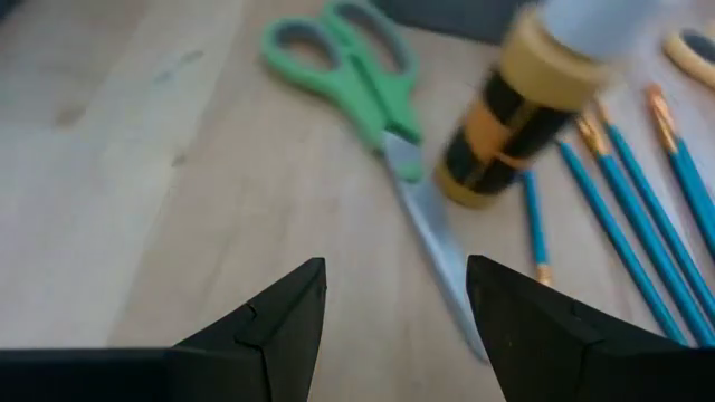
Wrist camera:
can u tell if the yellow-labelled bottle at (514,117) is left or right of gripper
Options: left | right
right
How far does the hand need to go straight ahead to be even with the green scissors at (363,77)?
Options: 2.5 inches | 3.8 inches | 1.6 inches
3.8 inches
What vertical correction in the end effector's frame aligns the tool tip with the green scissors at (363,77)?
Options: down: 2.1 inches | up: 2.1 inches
up: 2.1 inches
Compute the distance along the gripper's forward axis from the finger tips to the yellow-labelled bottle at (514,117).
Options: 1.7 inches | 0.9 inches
0.9 inches
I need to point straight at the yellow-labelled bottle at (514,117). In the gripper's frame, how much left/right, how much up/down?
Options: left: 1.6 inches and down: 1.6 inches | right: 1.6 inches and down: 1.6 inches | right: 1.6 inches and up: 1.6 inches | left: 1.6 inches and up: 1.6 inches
right: 1.6 inches and up: 1.6 inches
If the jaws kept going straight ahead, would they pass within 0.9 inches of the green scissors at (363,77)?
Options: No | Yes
No
